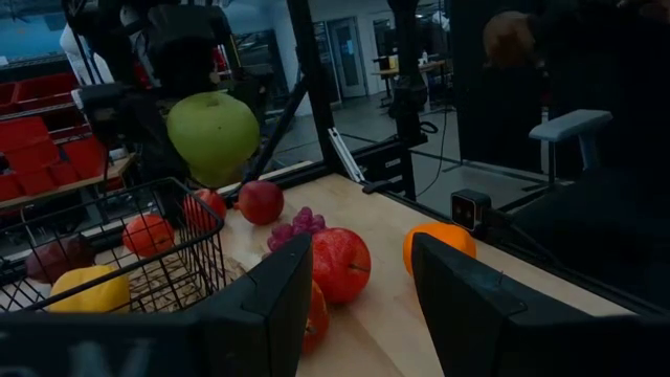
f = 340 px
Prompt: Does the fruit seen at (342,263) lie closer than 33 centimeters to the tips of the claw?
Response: yes

